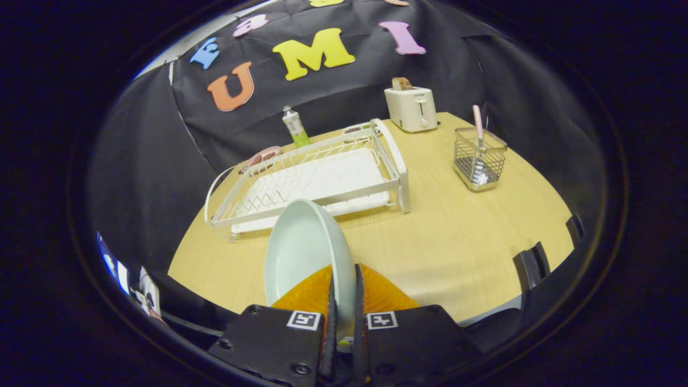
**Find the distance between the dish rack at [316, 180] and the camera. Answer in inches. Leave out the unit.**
16.9

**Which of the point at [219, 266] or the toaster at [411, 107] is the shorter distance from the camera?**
point at [219, 266]

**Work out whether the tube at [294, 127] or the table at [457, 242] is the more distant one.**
tube

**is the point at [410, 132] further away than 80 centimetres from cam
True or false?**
False.

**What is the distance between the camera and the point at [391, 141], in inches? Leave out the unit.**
10.6

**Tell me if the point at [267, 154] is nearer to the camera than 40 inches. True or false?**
True.

